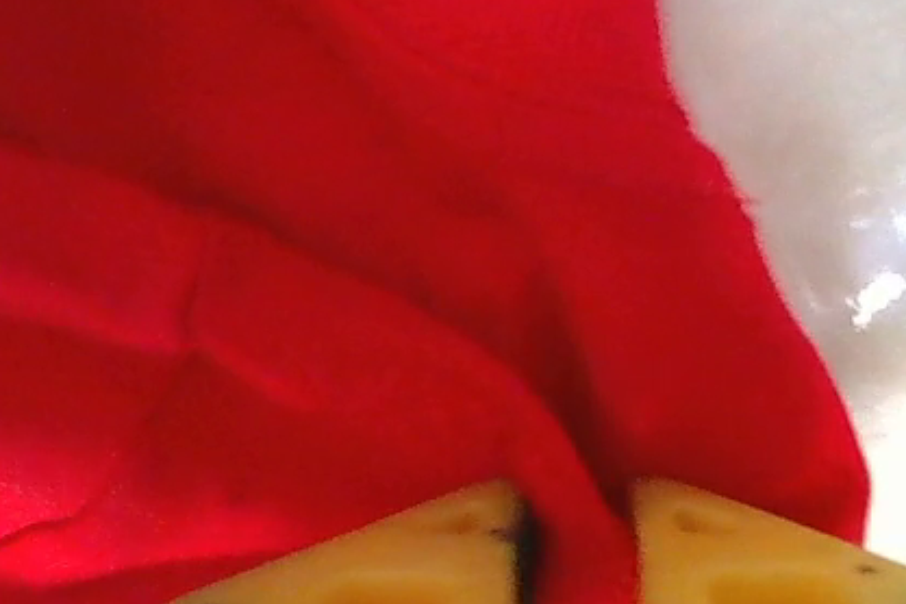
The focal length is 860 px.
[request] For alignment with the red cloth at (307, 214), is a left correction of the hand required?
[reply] Yep.
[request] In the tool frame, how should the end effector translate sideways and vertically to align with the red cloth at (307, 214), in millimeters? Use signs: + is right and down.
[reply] -27, -35
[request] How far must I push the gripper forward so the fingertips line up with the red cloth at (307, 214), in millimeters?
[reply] 5
